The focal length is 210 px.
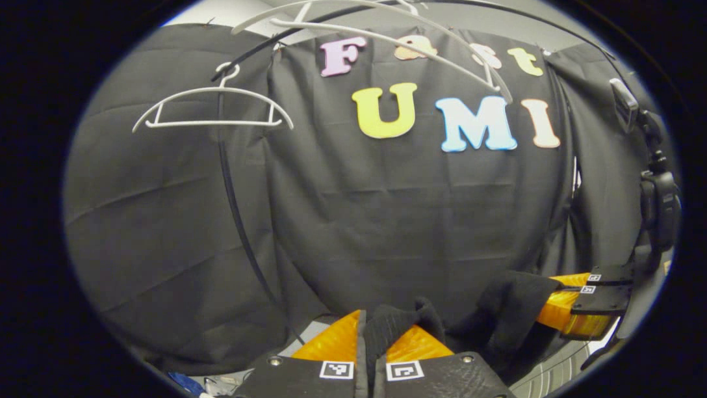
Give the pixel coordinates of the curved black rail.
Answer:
(507, 8)

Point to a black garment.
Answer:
[507,307]

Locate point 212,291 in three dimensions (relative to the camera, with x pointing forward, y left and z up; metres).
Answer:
(0.729, 0.686, -0.482)

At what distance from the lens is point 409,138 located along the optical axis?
0.906 meters

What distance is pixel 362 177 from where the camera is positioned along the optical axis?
1.003m

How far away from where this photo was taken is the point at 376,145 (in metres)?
0.961

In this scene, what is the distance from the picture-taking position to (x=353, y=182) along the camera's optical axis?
102.3 centimetres

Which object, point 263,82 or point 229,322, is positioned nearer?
point 229,322

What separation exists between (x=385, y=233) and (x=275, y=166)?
2.452ft

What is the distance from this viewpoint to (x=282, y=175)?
44.77 inches

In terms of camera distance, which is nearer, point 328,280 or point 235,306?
point 235,306

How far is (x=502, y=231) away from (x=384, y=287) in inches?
27.13

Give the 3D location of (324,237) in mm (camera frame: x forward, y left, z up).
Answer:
(1094, 158, -235)

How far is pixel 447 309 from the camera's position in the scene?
0.903 metres

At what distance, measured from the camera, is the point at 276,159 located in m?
1.140

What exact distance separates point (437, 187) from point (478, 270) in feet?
1.698

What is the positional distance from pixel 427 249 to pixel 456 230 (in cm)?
17.5

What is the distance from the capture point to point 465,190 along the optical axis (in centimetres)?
84.2
